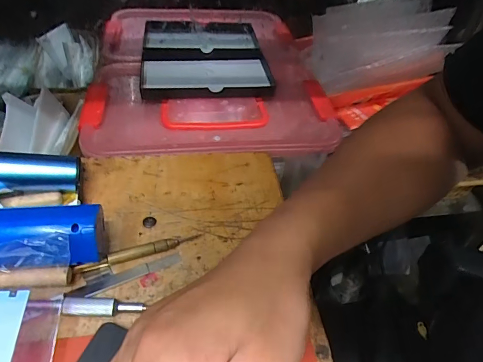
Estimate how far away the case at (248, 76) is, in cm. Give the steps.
Edges: (78, 128), (342, 128)
Physical span ≈ 38.0 cm
Span in the image = 342 − 78 = 264 px
Focal length ≈ 360 px
Distance from the camera = focal length × physical span ÷ span in the image = 360 × 38.0 ÷ 264 = 51.8 cm
